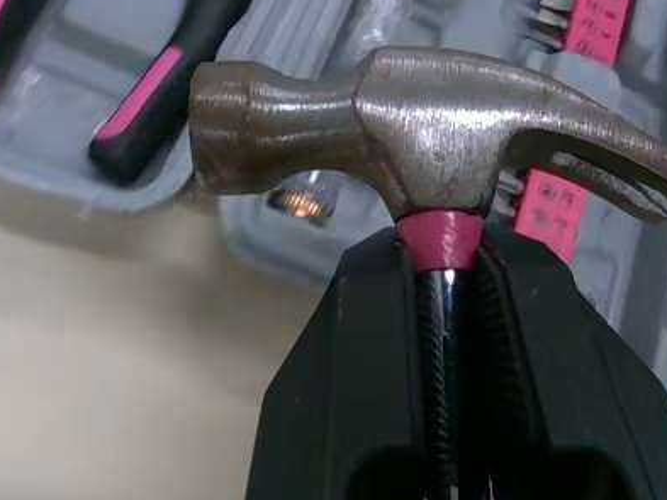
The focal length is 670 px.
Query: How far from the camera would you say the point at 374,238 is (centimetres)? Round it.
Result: The depth is 10 centimeters.
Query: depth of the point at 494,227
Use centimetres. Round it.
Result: I'd say 10 centimeters.
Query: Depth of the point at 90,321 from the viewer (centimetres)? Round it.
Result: Its depth is about 16 centimeters.
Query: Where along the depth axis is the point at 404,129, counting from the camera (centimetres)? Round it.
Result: Depth: 9 centimeters.
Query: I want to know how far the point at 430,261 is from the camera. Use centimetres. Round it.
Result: The depth is 9 centimeters.
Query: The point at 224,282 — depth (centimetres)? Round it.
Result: Looks like 17 centimeters.
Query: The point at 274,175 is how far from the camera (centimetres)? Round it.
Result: The depth is 10 centimeters.
